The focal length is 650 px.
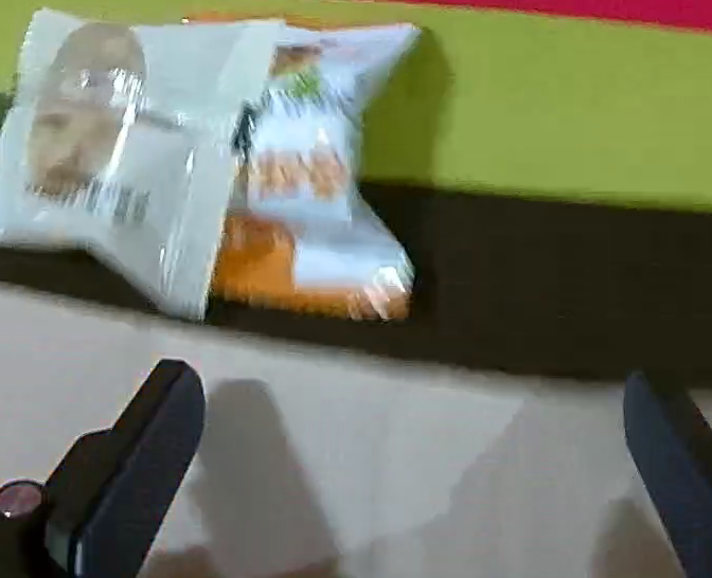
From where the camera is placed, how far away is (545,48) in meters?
0.132

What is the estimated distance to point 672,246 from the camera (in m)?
0.124

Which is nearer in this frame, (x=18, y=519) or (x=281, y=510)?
(x=18, y=519)

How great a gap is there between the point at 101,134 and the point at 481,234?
8.4 centimetres

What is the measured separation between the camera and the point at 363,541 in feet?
0.359

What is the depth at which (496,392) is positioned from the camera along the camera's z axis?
0.121m

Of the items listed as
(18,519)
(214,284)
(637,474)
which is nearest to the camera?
(18,519)

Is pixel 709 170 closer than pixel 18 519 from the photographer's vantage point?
No

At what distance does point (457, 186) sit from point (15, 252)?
106 mm

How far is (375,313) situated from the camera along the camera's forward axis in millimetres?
128

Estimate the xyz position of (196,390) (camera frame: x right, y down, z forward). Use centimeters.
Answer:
(-2.9, 1.8, 11.4)

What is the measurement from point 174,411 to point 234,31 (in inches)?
3.02

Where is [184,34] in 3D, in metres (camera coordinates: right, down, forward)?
(-0.038, -0.053, 0.128)

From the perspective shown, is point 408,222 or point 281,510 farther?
point 408,222

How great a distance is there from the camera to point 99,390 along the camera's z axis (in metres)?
0.126

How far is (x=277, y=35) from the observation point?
12.4cm

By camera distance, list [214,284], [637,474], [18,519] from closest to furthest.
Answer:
1. [18,519]
2. [637,474]
3. [214,284]

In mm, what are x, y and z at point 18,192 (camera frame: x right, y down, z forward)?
(-79, -20, 136)

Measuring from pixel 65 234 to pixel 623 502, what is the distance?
0.124 m

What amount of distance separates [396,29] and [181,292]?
7.0 centimetres

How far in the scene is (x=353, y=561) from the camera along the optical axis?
108 mm

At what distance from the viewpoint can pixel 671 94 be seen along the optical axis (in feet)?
0.412
